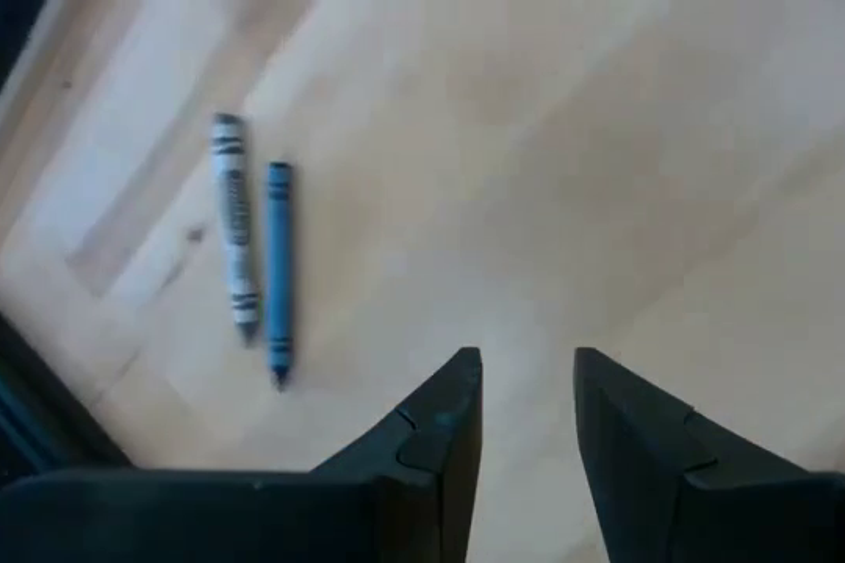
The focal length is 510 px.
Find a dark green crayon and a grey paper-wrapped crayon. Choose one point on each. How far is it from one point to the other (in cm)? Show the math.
Dark green crayon: at (277, 271), depth ≈ 19.7 cm
Grey paper-wrapped crayon: at (235, 222), depth ≈ 19.8 cm
Difference across the image ≈ 2.5 cm
Depth difference = 19.8 − 19.7 = 0.1 cm
Straight-line distance = √(difference across the image² + depth difference²) = √(2.5² + 0.1²) = 2.5 cm
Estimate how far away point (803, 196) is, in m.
0.150
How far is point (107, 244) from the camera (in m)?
0.223
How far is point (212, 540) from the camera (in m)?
0.035
